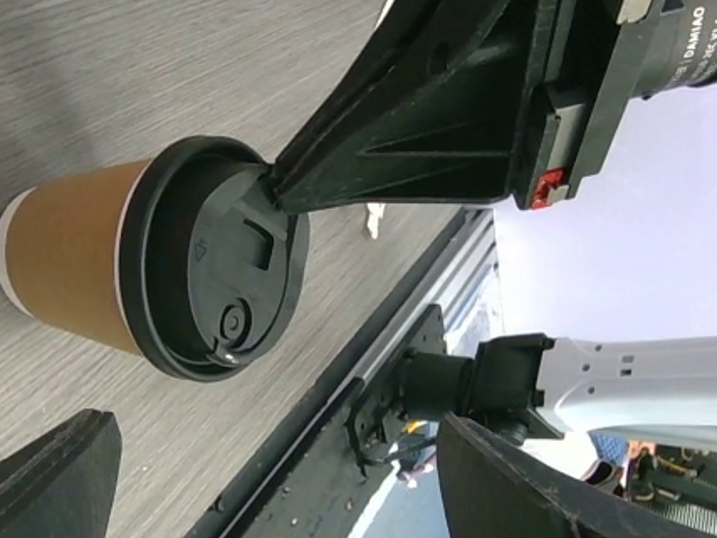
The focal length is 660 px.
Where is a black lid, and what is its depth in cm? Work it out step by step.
Location: (212, 258)
Edges: (190, 379), (232, 140)
Size in pixels = √((232 − 190)² + (379 − 140)²) = 243 px
Physical size ≈ 8.6 cm
Depth = focal length × physical size / size in pixels = 660 × 8.6 / 243 = 23.4 cm
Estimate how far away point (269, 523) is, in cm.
46.3
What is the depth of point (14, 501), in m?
0.092
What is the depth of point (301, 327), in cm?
47.7
